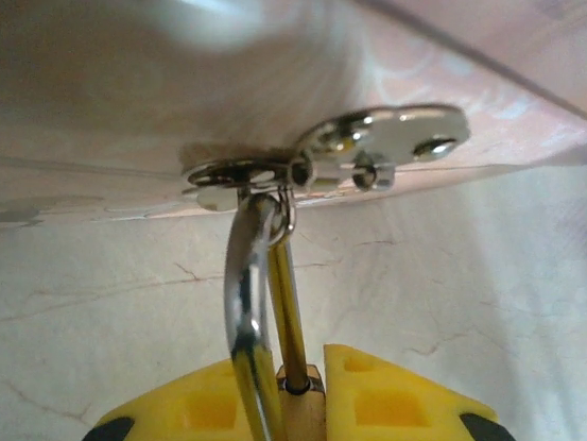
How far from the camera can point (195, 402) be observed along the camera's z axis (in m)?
0.071

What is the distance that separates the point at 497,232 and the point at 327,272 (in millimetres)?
171

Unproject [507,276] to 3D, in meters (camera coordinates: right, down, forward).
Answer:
(0.137, 0.036, 0.267)

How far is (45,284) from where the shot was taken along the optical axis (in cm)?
8.5

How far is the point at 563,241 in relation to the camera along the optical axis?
382mm

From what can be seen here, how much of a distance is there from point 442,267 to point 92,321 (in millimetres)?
165

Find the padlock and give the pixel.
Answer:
[312,426]

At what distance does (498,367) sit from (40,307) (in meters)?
0.233

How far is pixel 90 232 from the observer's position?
0.302ft

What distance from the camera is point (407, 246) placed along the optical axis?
0.186 m

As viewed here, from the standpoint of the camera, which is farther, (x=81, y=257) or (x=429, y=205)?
(x=429, y=205)

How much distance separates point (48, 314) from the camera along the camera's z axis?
0.277 feet

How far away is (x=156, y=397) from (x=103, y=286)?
35 millimetres

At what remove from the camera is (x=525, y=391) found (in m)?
0.257

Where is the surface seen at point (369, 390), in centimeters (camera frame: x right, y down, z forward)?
(1.3, 2.9, 7.1)

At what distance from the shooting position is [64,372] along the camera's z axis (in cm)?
8.5

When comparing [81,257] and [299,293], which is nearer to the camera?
[81,257]

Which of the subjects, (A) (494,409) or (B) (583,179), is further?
(B) (583,179)
